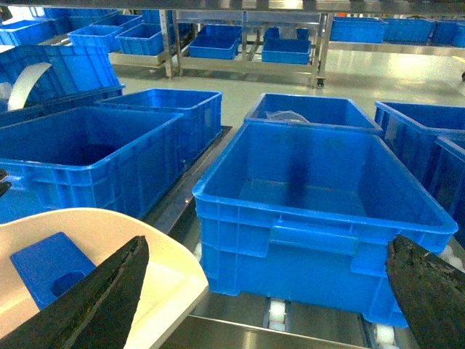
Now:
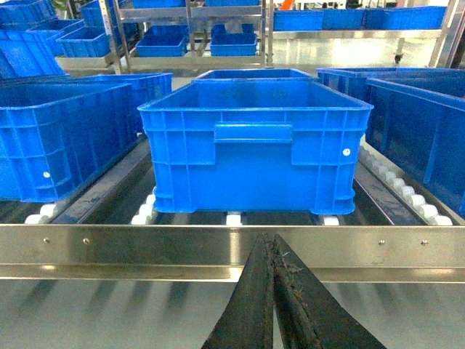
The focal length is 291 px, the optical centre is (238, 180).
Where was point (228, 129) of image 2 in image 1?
[286, 232]
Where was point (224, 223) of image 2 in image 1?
[267, 315]
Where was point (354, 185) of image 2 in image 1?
hidden
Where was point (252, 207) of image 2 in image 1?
[299, 300]
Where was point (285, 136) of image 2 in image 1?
[349, 248]
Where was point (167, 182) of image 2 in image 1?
[213, 265]
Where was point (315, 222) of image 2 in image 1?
[367, 329]
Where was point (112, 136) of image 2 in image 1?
[160, 173]
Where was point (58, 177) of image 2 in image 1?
hidden
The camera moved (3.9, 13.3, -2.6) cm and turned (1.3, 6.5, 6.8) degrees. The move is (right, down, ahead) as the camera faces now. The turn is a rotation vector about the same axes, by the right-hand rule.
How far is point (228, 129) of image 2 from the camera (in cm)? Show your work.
Same point in image 1: (286, 232)
Lens distortion: small
Without the rotation = (286, 232) rotated by (-1.3, -6.5, -6.8) degrees = (259, 234)
Shift in y = 234 - 129 = 105 px
Pixels from centre = 234 - 180 = 54 px
Depth = (focal length * move down - pixels from centre * move ahead) / shift = (291 * 13.3 - 54 * (-2.6)) / 105 = (3870.3 - (-140.4)) / 105 = 4010.7 / 105 = 38.2 cm
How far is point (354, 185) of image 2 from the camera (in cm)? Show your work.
Same point in image 1: hidden, so can't triangulate
Estimated depth ~ 52.1 cm
